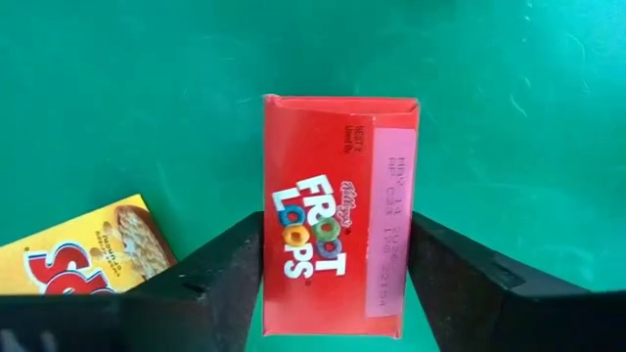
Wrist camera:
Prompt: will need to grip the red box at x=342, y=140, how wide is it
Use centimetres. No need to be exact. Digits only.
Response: 4

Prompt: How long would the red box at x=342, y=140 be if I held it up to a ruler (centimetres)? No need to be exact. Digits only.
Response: 7

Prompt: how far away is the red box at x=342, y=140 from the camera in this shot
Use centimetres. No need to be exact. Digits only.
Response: 9

